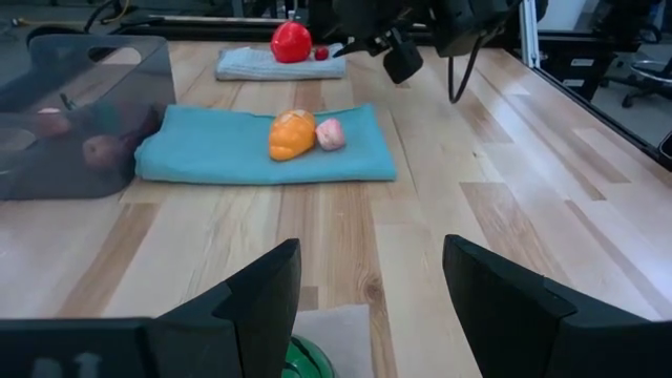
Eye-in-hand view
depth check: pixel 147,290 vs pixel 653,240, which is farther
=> pixel 653,240
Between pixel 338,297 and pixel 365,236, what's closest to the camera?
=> pixel 338,297
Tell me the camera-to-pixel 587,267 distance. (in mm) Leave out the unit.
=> 254
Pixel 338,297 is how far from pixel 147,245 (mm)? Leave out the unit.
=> 148
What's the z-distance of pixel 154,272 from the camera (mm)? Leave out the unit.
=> 234
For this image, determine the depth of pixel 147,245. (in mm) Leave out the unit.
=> 252
